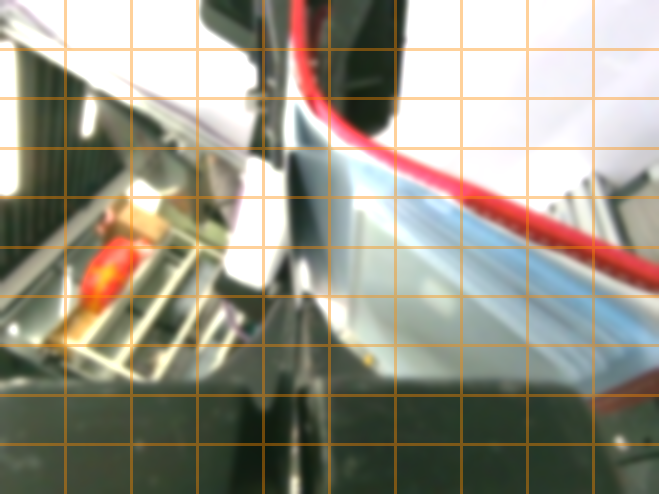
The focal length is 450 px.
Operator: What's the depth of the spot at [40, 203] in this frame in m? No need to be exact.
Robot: 3.7 metres
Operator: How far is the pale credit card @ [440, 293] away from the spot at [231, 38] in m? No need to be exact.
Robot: 0.3 metres
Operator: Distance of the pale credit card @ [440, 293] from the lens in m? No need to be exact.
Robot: 0.1 metres
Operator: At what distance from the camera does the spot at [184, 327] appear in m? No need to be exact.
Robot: 3.9 metres
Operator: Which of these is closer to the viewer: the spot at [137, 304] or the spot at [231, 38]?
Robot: the spot at [231, 38]
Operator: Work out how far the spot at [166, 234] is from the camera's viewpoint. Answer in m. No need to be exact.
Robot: 4.3 metres
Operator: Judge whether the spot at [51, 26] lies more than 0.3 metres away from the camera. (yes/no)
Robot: yes
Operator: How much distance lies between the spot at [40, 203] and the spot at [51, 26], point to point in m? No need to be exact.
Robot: 3.7 metres
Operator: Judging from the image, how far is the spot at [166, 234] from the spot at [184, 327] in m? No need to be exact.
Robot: 1.0 metres
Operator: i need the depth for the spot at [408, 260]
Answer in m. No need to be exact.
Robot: 0.1 metres
